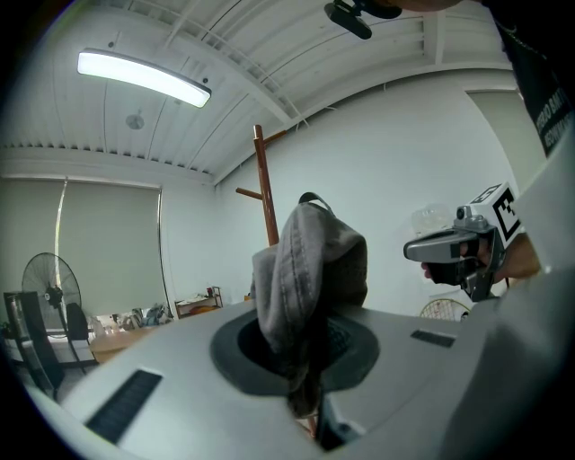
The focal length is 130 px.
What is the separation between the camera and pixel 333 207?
1.313 meters

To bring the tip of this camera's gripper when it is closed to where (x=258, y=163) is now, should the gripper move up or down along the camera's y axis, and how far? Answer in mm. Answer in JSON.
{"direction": "up", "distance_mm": 272}

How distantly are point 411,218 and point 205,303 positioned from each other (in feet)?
9.213

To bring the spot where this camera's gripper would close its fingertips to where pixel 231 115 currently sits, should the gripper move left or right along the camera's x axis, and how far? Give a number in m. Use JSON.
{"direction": "left", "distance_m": 0.714}

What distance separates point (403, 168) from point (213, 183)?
9.586 feet

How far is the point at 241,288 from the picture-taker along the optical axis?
2.065 m

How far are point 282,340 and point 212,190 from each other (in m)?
2.947

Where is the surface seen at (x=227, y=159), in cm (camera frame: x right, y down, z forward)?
(-106.5, -122.3, 208.1)

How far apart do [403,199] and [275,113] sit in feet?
5.184

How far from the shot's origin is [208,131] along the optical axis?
142.3 centimetres

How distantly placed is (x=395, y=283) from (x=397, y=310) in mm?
269

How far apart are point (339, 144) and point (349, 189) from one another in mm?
536

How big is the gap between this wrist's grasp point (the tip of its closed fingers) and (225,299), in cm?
263.4

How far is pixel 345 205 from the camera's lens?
125.4cm

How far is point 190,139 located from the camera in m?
1.435

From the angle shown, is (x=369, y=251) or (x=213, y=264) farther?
(x=213, y=264)

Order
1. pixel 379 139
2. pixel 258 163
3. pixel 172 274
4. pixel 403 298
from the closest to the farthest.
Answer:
pixel 258 163 → pixel 403 298 → pixel 379 139 → pixel 172 274

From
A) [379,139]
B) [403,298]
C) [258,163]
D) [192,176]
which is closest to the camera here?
[258,163]

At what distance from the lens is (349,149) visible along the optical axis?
1224mm

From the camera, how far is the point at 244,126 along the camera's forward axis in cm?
151.6

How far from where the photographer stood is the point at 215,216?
7.855 feet

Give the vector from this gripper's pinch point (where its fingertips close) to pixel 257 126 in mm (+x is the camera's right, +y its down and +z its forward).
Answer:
(-132, -458, 335)

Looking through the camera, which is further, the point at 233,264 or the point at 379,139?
the point at 233,264

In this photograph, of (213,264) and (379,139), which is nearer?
(379,139)

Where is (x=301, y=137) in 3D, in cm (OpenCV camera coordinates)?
(15.6, -117.4, 153.0)

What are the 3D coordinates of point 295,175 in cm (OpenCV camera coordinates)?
(7.2, -65.4, 156.6)

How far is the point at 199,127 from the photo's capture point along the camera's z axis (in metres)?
1.296
